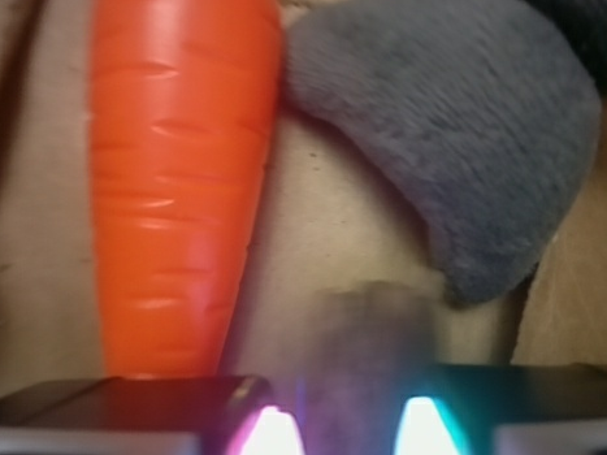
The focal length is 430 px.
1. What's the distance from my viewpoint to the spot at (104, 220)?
66 millimeters
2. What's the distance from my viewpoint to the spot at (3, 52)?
77 millimeters
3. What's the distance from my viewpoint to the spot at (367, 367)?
77 millimeters
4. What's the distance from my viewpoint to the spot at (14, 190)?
82 millimeters
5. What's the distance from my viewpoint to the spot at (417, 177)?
59 millimeters
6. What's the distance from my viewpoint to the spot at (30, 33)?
81 millimeters
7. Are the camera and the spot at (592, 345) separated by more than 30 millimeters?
yes
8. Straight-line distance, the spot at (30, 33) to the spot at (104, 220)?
44 millimeters
